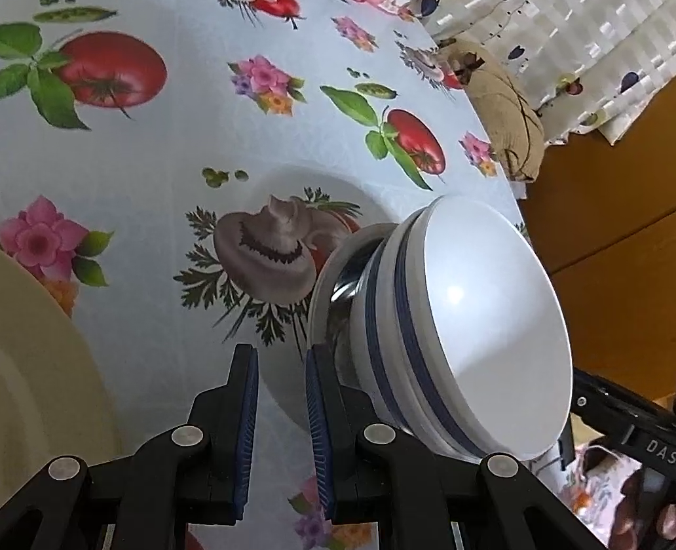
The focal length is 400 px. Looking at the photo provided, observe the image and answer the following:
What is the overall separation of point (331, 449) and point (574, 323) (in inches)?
41.15

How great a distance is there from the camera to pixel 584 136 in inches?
33.56

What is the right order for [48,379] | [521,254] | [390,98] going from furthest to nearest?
[390,98] > [521,254] > [48,379]

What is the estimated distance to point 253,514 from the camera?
147mm

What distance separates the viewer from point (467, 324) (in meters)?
0.18

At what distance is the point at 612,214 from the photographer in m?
0.82

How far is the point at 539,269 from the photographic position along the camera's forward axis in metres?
0.19

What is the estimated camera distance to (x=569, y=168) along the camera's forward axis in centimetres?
90.0

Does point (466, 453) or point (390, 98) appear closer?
point (466, 453)

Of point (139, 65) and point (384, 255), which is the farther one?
point (139, 65)

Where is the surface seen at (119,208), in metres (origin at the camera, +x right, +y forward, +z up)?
(-0.095, 0.157, 0.029)

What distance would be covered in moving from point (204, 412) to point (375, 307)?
0.218 ft

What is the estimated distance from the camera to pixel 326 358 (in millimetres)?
111

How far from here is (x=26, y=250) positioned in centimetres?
12.5

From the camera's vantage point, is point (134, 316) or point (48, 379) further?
point (134, 316)

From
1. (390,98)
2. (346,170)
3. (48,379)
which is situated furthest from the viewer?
(390,98)

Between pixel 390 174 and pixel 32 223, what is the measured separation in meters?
0.23

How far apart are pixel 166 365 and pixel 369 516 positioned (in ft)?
0.36

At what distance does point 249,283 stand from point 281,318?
0.02 metres

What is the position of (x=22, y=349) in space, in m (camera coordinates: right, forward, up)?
(-0.095, 0.094, -0.025)

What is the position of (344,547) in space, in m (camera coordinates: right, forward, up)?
(0.008, 0.165, -0.133)

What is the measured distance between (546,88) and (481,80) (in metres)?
0.33

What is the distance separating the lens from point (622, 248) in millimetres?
804
